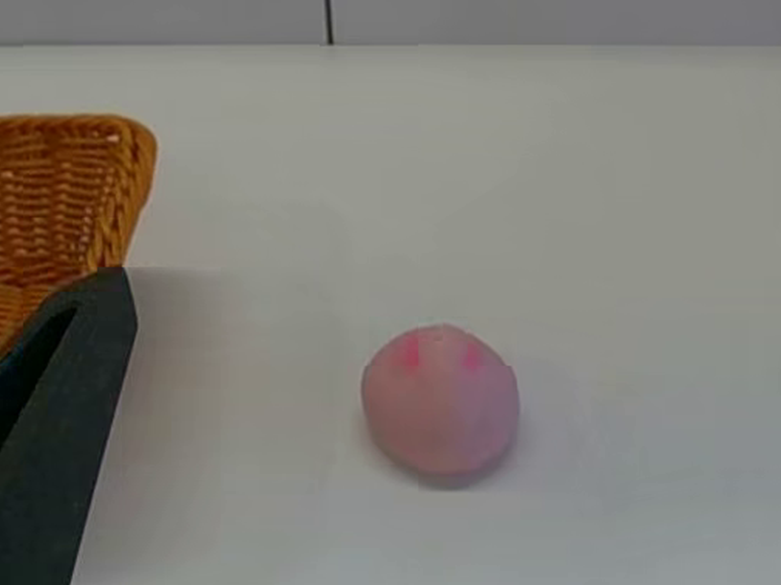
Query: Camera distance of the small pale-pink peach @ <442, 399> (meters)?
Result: 0.360 m.
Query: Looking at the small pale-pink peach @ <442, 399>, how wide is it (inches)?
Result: 2.5 in.
